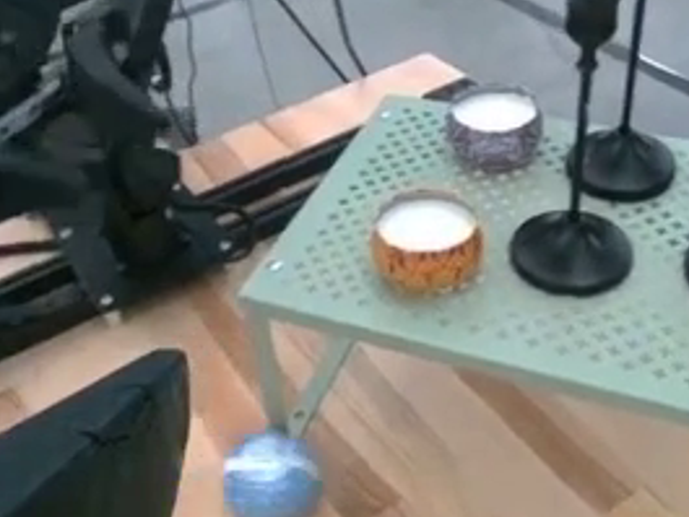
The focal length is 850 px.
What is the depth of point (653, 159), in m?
0.532
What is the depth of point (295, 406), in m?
0.613
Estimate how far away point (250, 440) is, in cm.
56.6
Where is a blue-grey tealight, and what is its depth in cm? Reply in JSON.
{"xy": [271, 476], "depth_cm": 52.7}
